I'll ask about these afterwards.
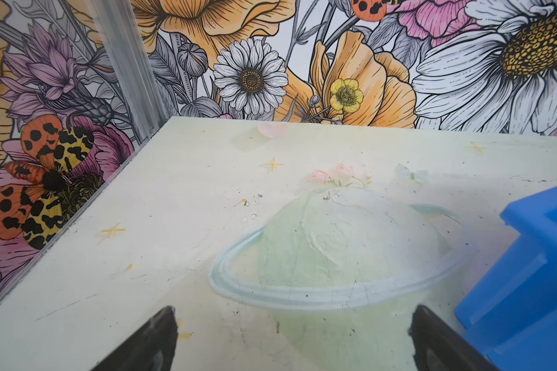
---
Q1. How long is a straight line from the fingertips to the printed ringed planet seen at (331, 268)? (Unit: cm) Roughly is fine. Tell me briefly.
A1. It's 14 cm.

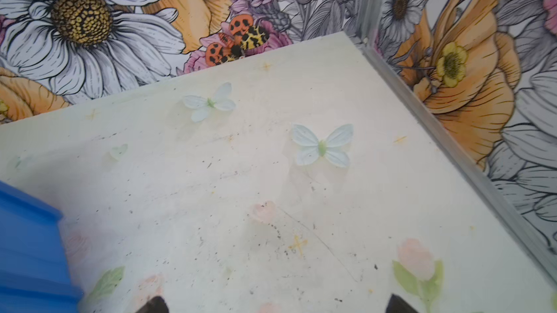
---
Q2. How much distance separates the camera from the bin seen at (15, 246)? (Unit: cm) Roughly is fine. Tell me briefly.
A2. 25 cm or so.

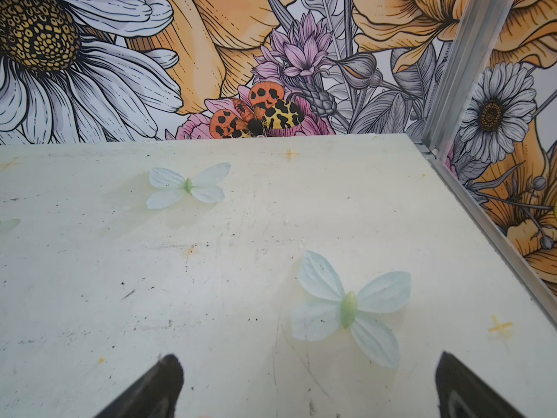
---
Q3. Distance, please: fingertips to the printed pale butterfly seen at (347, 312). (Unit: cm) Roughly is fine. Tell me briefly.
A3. It's 13 cm.

